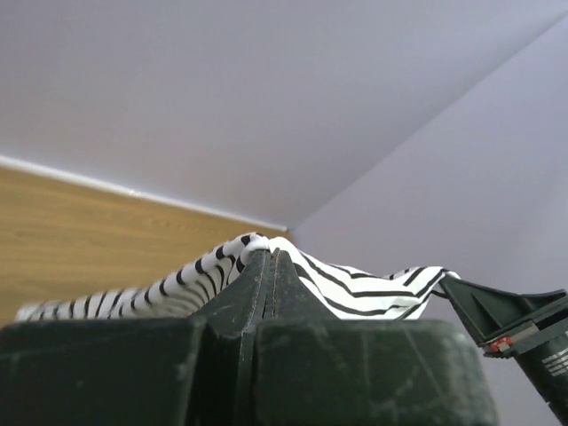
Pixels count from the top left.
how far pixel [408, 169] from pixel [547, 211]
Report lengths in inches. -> 13.3
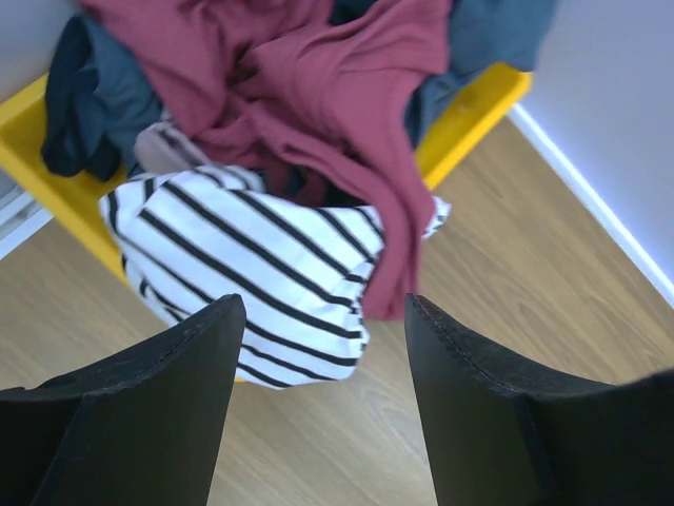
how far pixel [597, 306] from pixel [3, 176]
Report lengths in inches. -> 22.2
